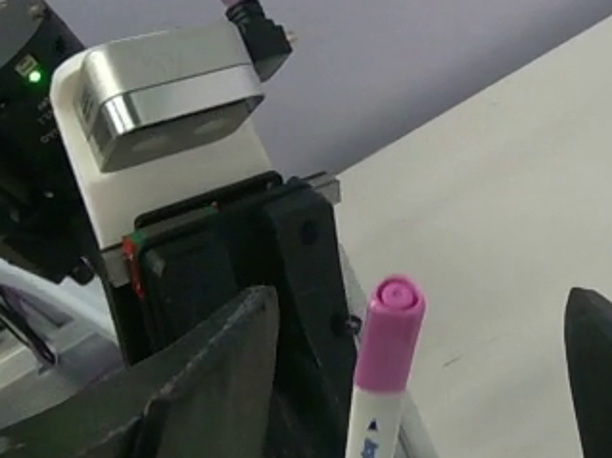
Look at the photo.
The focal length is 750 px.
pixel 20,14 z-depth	11 in
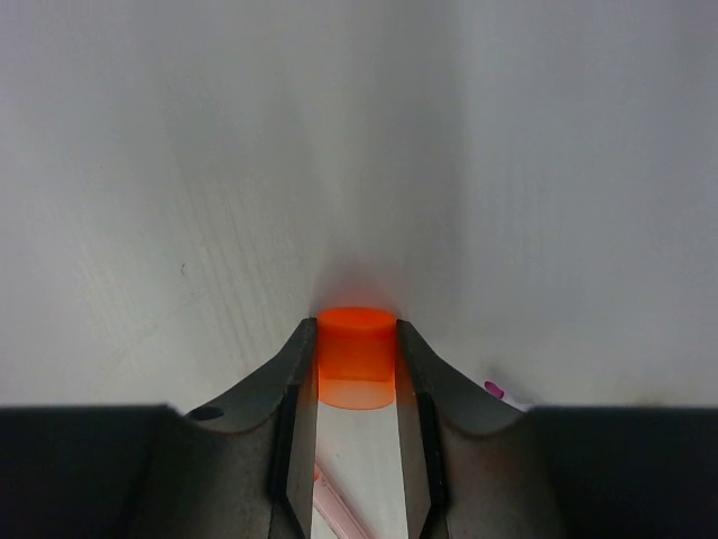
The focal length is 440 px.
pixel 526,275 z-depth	6 in
